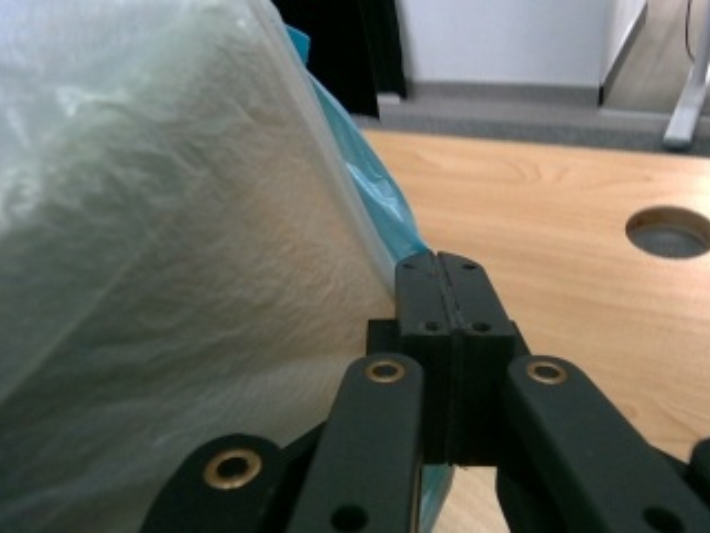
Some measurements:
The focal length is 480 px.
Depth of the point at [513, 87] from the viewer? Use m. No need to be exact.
1.67 meters
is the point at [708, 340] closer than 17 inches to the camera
yes
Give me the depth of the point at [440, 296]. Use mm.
95 millimeters
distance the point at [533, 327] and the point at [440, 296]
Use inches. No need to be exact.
7 inches
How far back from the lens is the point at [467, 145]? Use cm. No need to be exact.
40 centimeters
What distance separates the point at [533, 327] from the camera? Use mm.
251 millimeters
